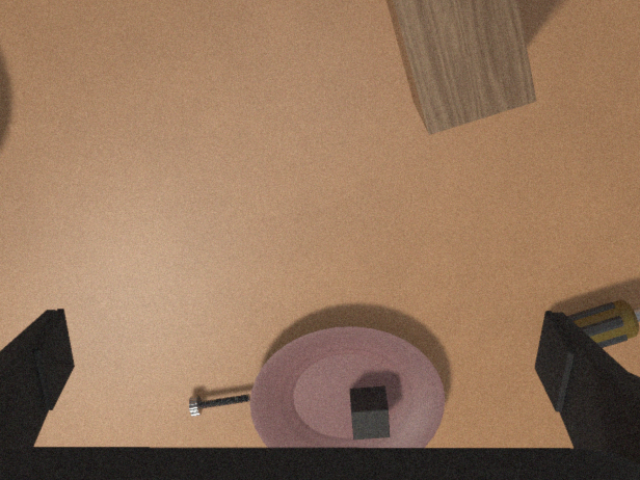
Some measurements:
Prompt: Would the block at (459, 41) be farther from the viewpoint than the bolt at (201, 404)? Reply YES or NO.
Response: NO

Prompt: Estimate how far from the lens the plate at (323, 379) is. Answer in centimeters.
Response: 49.4 centimeters

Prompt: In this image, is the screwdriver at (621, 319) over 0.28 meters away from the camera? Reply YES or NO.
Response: YES

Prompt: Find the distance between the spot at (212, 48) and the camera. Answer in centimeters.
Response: 39.1 centimeters

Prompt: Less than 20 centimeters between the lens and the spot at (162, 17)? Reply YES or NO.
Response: NO

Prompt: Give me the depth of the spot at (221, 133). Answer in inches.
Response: 16.3 inches

